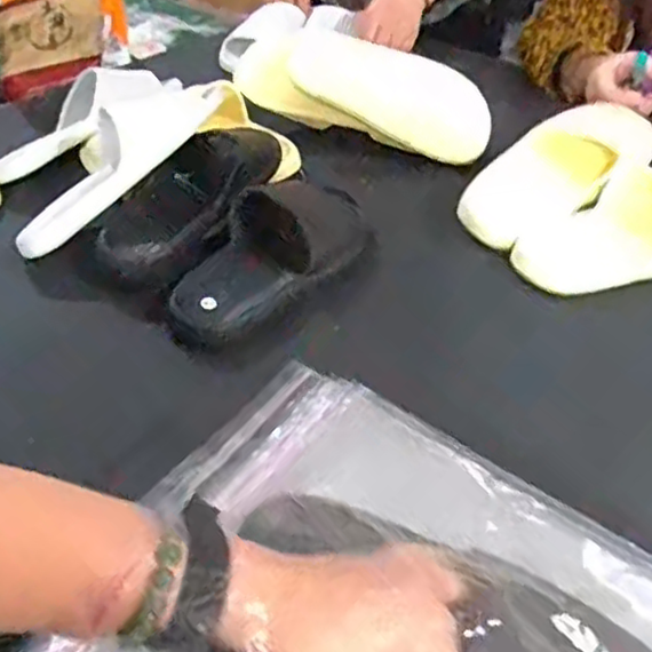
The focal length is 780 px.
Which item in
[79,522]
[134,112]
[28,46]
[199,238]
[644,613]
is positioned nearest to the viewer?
[79,522]

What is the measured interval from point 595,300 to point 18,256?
1.776 feet

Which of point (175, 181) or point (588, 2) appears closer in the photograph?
point (175, 181)

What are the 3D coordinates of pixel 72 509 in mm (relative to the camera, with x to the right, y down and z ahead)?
(-117, 84, 355)

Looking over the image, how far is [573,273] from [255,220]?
0.302 m

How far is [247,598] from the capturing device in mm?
356

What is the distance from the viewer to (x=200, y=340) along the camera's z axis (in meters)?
0.678

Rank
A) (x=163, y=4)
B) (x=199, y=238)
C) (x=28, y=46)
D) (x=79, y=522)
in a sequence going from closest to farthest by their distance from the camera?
(x=79, y=522)
(x=199, y=238)
(x=28, y=46)
(x=163, y=4)

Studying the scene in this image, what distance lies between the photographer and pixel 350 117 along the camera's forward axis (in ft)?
3.135

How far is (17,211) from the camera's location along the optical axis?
78.3 centimetres

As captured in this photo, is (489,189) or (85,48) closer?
(489,189)

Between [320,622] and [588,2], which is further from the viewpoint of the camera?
[588,2]

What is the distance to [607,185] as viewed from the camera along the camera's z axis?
2.632ft

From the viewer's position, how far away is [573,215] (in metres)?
0.794

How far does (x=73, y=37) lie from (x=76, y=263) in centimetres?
52.5

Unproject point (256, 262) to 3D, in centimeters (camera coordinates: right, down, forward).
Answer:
(-6.4, -5.8, 70.2)

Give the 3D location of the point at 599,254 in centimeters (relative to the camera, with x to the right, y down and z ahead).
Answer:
(25.7, -6.9, 76.4)

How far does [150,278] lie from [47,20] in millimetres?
541

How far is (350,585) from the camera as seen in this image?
0.397 m

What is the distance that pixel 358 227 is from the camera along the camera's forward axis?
0.758m

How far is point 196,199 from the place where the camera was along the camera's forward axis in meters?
0.736

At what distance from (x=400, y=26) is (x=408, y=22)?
0.46 inches

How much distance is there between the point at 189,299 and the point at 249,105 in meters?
0.344
